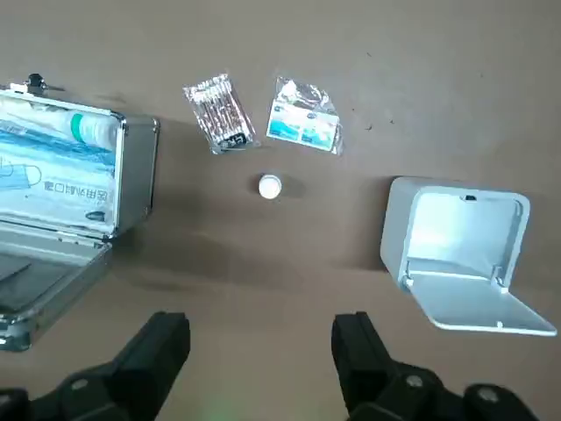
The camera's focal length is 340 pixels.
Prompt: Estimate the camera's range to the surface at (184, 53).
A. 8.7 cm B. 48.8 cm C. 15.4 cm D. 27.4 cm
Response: B

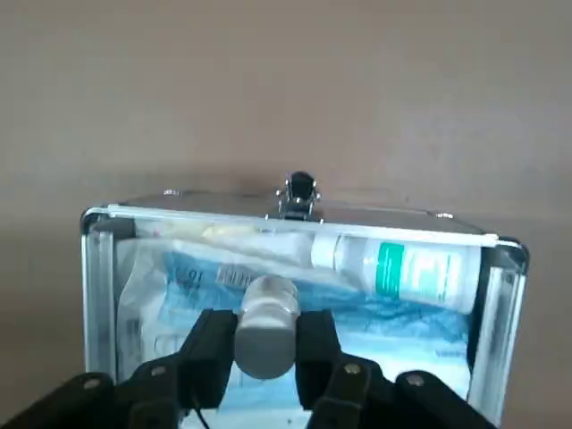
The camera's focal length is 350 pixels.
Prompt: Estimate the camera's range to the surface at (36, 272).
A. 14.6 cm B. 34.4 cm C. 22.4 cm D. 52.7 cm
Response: B

